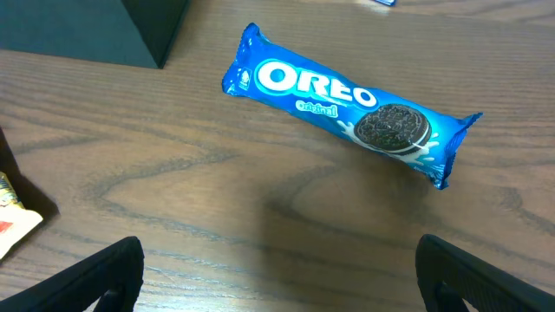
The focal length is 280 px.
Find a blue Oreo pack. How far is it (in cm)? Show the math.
Pixel: (272, 76)
Edges: (237, 50), (456, 149)
Apparent span = √((456 − 237)² + (149 − 50)²) = 240 px
Physical span ≈ 17.0 cm
Depth = focal length × physical span / apparent span = 280 × 17.0 / 240 = 19.8 cm
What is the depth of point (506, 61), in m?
0.26
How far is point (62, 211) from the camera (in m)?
0.20
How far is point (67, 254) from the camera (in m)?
0.19
